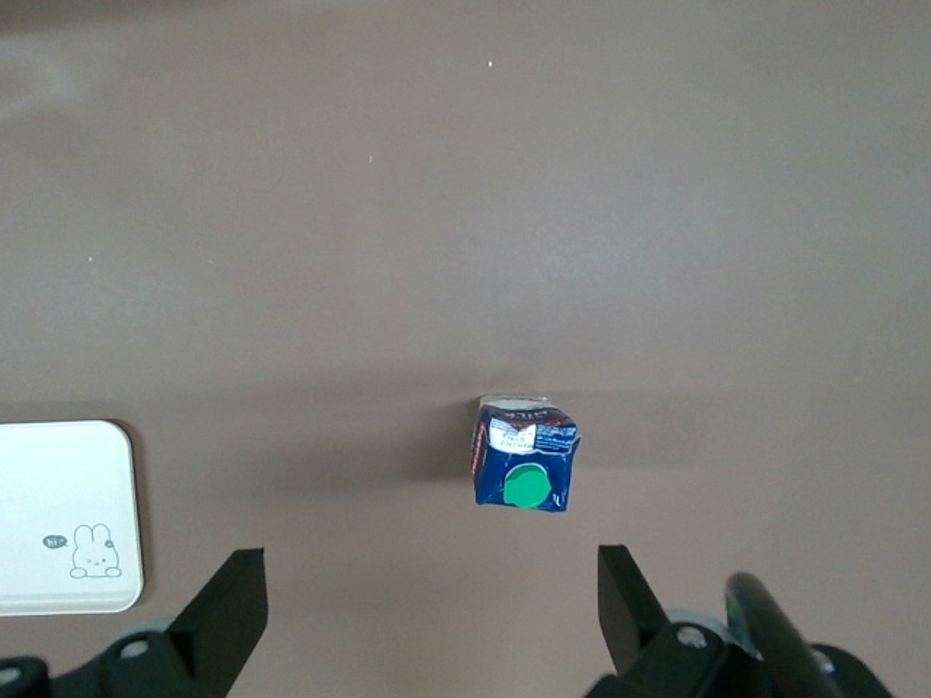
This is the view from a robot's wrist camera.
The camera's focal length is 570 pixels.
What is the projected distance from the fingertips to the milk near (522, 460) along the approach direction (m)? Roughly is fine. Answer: about 0.24 metres
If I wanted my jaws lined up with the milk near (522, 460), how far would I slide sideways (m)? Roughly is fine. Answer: 0.05 metres to the right
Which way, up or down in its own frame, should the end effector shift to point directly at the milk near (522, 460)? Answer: down
